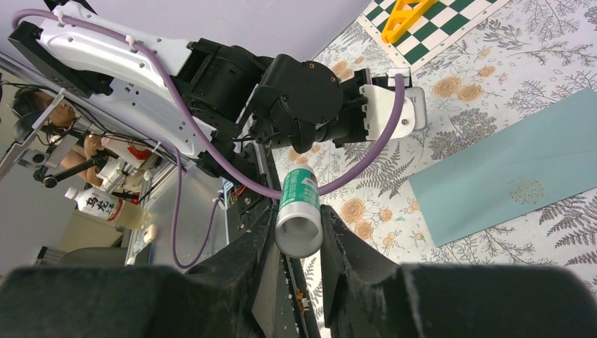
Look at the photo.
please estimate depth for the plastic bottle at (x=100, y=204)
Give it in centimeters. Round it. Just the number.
87
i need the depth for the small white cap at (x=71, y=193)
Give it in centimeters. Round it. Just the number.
85
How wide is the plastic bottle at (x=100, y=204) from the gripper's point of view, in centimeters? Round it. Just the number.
7
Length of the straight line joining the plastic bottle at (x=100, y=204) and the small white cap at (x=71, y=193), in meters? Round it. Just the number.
0.08
